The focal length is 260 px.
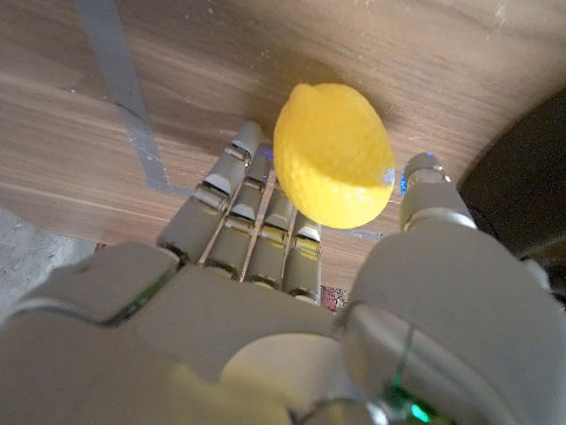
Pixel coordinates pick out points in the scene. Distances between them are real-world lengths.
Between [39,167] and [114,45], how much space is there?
18.2cm

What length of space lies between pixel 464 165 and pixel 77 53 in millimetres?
234

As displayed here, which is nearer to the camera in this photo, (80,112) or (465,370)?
(465,370)

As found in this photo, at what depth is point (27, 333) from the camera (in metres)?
0.05

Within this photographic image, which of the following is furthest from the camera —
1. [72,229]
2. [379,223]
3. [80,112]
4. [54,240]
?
[54,240]

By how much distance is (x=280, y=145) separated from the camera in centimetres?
12.1

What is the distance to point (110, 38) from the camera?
0.426 feet

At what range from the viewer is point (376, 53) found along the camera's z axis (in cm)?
12.0

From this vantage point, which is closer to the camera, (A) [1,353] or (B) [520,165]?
(A) [1,353]

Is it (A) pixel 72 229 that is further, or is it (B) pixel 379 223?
(A) pixel 72 229

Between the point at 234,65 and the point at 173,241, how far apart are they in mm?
89

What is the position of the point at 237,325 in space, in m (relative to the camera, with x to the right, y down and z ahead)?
(-0.011, 0.025, 0.061)

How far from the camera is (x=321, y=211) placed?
0.13 m

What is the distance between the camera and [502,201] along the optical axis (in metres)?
0.16

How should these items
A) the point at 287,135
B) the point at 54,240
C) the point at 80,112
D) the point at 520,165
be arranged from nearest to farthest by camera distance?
the point at 287,135 → the point at 520,165 → the point at 80,112 → the point at 54,240

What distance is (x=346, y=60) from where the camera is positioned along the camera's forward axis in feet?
0.41

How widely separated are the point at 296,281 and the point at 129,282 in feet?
0.23

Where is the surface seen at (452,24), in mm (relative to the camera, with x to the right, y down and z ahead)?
(67, -69, 106)

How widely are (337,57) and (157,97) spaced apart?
10.5 cm

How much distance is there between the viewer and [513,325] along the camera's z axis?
0.05 m

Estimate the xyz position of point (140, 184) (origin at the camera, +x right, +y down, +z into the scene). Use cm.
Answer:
(-13.4, -2.4, 24.9)

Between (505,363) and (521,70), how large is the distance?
0.13m

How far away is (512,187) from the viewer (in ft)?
0.49
